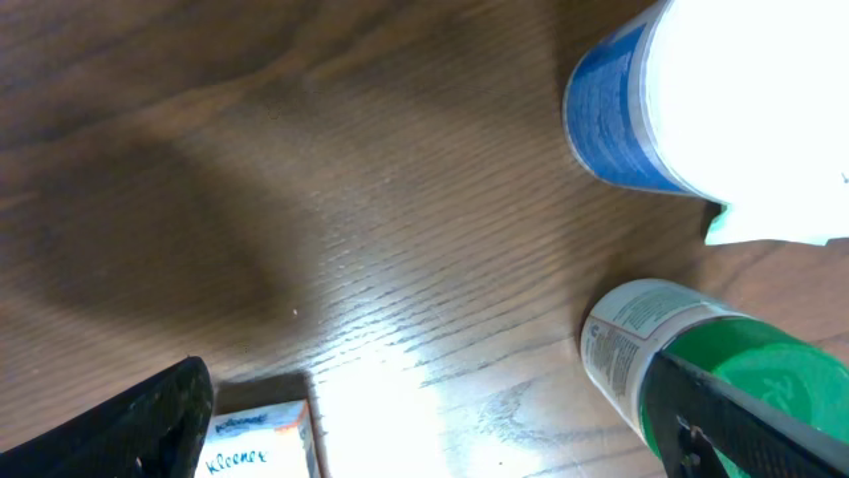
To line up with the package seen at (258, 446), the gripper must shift left.
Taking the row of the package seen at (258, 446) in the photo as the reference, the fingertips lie above it.
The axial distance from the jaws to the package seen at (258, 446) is 67 mm.
